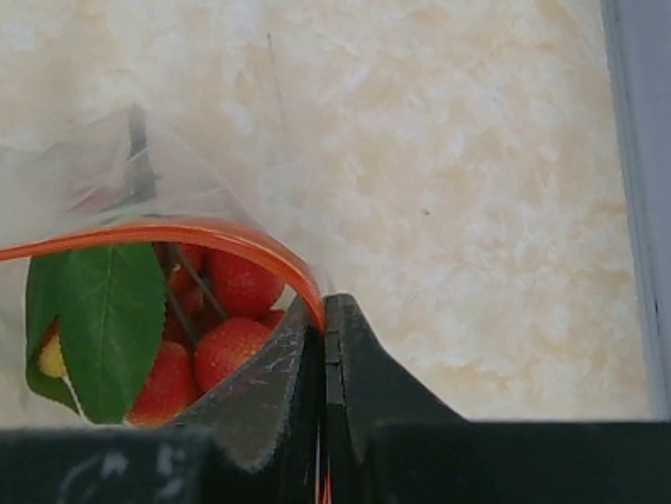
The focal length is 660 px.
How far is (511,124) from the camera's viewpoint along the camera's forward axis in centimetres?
47.2

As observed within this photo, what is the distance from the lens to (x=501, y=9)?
487 mm

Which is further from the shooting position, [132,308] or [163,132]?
[163,132]

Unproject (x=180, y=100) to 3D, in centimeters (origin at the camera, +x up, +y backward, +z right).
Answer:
(9.0, -39.1, -9.3)

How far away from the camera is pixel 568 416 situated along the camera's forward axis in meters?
0.447

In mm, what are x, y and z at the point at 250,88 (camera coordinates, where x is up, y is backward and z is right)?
(102, -408, -53)

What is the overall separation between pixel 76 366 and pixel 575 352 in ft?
1.107

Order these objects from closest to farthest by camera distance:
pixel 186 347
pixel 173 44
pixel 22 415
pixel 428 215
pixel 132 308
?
1. pixel 132 308
2. pixel 186 347
3. pixel 22 415
4. pixel 173 44
5. pixel 428 215

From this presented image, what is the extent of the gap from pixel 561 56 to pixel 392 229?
0.207 m

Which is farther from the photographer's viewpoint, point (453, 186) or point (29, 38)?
point (453, 186)

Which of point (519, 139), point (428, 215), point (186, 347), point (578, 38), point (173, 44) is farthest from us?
point (578, 38)

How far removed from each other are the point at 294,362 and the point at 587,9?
0.512 meters

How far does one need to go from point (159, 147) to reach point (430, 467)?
37.1 centimetres

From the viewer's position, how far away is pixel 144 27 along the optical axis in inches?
15.40

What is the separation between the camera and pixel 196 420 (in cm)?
8.1

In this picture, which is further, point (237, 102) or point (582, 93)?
point (582, 93)

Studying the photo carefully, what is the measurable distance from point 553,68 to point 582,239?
133 millimetres

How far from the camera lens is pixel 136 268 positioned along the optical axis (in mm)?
251

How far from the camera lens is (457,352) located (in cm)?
42.6

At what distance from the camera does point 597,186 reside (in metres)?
0.489

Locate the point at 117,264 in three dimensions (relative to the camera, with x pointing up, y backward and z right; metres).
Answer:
(-0.005, -0.249, -0.081)

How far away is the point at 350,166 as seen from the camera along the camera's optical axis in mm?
422

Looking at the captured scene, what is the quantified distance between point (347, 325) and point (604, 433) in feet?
0.283
